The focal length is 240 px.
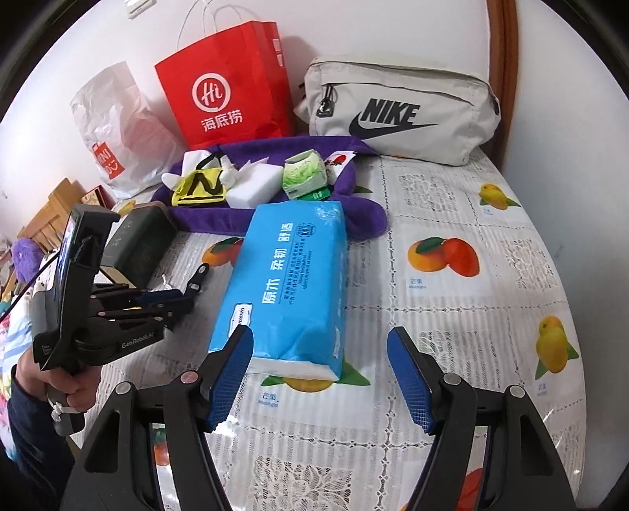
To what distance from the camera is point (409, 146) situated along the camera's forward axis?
1.116 ft

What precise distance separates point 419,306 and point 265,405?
160 millimetres

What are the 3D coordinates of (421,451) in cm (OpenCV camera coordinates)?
(7.7, 13.8, 13.1)

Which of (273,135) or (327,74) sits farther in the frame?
(273,135)

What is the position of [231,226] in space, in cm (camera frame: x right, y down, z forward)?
(-11.1, -5.1, 28.9)

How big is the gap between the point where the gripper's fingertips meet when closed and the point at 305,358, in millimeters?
24

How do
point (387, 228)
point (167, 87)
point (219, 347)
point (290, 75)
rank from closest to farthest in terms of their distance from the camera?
point (219, 347)
point (387, 228)
point (167, 87)
point (290, 75)

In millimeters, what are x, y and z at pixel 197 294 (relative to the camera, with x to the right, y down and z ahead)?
(-140, 31, 251)

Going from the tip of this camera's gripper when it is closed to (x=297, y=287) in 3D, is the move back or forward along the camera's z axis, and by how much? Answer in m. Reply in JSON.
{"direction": "forward", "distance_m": 0.038}

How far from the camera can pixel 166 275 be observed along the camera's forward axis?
10.91 inches

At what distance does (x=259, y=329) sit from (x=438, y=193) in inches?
11.47

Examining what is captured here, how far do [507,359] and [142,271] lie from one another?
0.425 m

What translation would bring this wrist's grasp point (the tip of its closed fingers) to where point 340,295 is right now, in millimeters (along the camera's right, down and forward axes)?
(15, -15, 53)

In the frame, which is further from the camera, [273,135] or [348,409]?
[273,135]

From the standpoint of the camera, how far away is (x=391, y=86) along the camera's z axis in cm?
29.3

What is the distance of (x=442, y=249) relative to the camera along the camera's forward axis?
24.1 centimetres

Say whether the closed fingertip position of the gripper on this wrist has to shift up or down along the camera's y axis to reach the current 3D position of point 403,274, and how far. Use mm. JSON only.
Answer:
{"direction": "up", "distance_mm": 29}

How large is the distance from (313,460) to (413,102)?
17.96 inches

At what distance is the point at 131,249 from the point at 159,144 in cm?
30.7

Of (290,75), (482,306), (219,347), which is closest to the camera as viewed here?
(219,347)

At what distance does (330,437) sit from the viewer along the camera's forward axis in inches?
5.89

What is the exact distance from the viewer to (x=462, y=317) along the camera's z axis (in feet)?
0.630

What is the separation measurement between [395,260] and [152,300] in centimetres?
25.7

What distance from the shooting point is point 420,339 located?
0.618ft

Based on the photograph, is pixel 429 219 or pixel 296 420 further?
pixel 429 219

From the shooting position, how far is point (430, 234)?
0.836ft

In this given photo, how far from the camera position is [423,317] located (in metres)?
0.199
